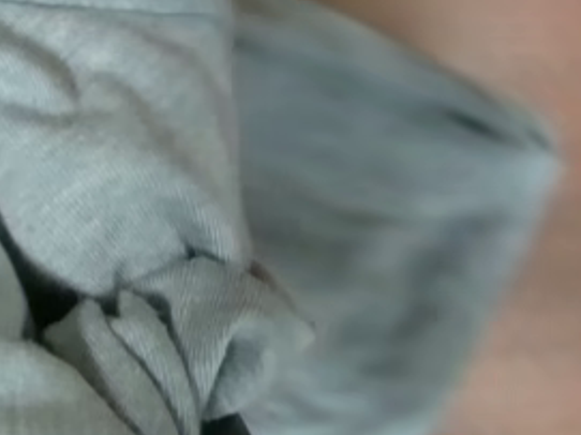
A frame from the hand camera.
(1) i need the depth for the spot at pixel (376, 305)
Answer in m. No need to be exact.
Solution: About 0.30 m
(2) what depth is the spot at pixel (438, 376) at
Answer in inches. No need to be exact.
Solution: About 13 in
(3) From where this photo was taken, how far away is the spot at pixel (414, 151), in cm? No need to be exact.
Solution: About 29 cm
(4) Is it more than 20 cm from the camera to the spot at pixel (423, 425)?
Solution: Yep
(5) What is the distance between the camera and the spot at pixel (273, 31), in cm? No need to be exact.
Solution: About 25 cm
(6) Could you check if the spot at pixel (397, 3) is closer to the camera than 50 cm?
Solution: Yep
